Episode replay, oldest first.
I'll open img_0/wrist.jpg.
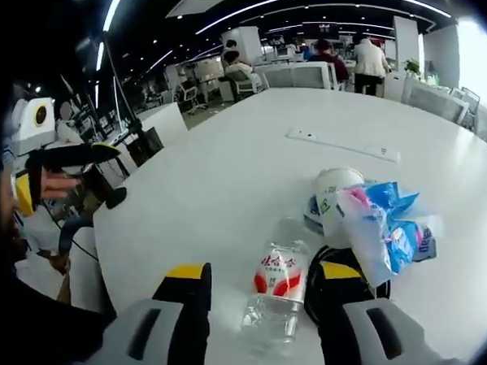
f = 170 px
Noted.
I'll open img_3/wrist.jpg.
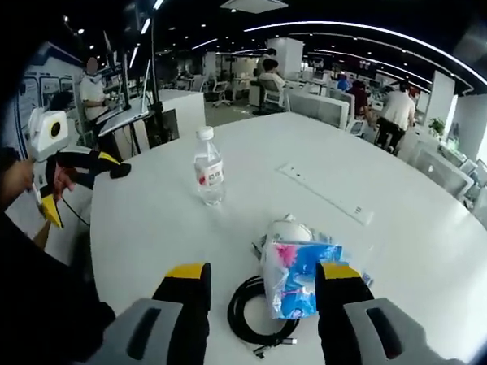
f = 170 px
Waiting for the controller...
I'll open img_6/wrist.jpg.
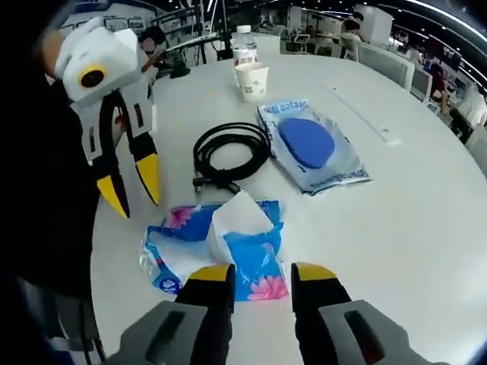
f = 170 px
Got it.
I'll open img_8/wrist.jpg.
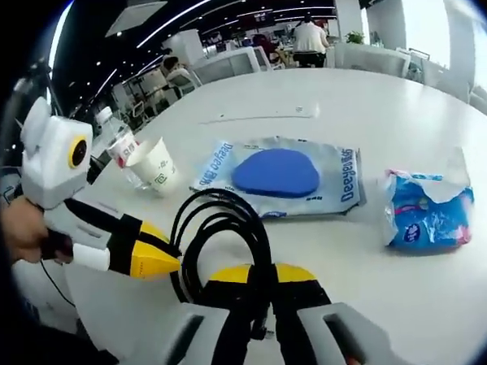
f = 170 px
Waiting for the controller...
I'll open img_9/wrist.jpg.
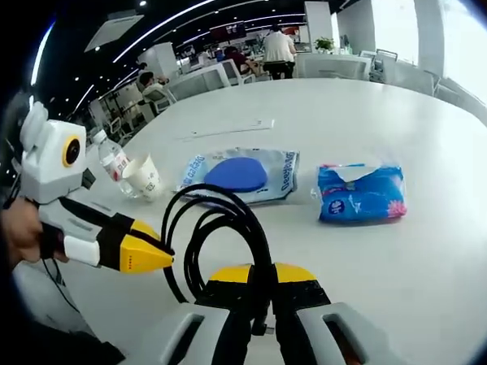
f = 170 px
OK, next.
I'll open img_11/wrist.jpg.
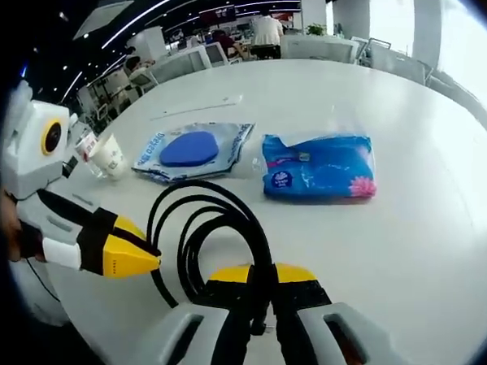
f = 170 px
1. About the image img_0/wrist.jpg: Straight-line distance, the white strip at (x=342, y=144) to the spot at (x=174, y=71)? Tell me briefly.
Somewhere around 5.87 m.
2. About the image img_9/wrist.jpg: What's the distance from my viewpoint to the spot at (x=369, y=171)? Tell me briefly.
That's 0.16 m.
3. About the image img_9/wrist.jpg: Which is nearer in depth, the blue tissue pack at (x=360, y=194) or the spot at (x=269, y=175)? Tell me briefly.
The blue tissue pack at (x=360, y=194).
